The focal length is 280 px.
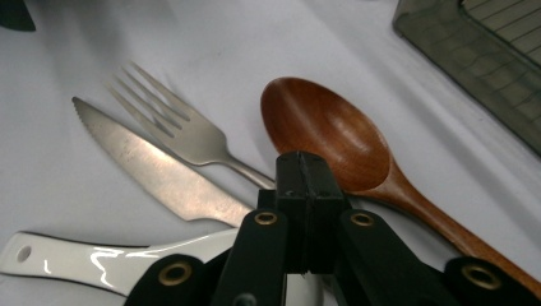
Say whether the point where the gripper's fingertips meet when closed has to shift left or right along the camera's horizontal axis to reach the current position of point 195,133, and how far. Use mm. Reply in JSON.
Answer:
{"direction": "left", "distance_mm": 46}

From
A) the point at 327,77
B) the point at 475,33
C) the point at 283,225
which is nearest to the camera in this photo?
the point at 283,225

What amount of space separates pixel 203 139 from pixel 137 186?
39 millimetres

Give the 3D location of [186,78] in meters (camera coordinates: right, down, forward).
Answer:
(-0.049, -0.044, 0.162)

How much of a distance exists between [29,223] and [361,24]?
0.207m

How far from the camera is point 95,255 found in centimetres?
10.9

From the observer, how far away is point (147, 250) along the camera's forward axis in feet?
0.357

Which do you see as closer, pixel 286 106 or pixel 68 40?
pixel 286 106

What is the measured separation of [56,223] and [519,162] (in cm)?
21.3

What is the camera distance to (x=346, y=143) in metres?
0.119

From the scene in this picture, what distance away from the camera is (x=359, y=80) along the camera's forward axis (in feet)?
0.494

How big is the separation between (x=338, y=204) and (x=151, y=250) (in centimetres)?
7.8

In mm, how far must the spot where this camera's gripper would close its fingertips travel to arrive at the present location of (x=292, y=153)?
16

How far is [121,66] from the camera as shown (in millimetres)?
171

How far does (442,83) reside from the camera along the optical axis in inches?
5.71

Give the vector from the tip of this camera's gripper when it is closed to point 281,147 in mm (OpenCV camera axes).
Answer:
(-4, -9, 12)

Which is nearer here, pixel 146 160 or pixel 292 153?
pixel 292 153

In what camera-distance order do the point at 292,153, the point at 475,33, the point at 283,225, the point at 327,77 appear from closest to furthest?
the point at 283,225, the point at 292,153, the point at 475,33, the point at 327,77

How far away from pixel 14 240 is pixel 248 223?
0.121 meters

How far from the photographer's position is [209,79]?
0.160 metres

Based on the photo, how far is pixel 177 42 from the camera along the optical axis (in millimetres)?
176

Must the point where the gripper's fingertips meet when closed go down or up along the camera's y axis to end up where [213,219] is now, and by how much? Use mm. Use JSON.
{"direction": "down", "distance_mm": 23}

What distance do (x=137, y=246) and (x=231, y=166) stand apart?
5.2 centimetres

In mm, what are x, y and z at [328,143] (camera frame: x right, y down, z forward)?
(25, -4, 121)

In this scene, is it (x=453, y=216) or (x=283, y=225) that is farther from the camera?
(x=453, y=216)

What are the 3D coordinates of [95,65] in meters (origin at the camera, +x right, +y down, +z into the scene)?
(-0.110, -0.055, 0.173)

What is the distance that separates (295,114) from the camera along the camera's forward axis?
12.6 cm
